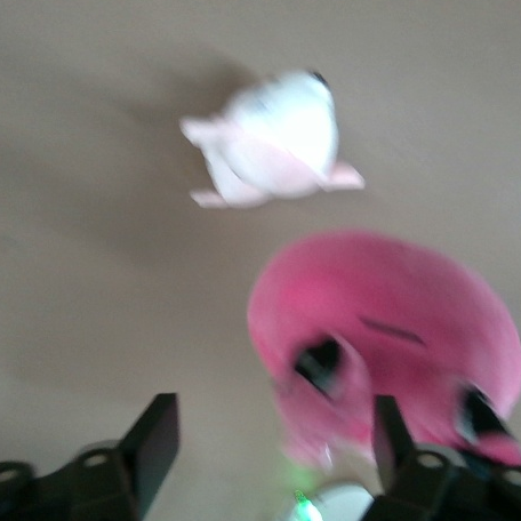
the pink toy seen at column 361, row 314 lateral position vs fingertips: Right by 44 mm.
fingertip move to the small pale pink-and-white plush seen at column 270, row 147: Left by 18 mm, up by 139 mm, forward by 220 mm.
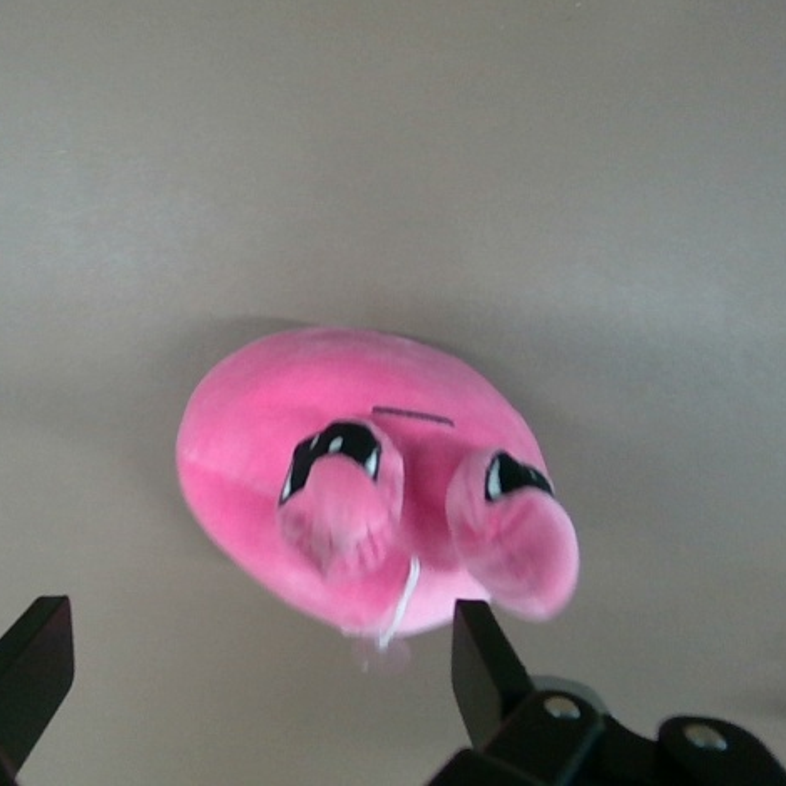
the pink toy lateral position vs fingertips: Right by 29 mm.
